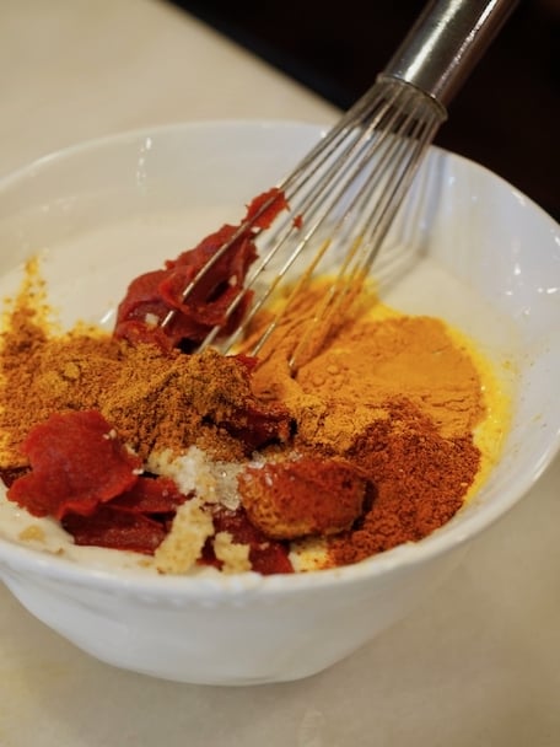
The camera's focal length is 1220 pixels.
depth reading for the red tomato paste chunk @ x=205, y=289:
38.7 centimetres
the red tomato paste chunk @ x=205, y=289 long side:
6.5 centimetres
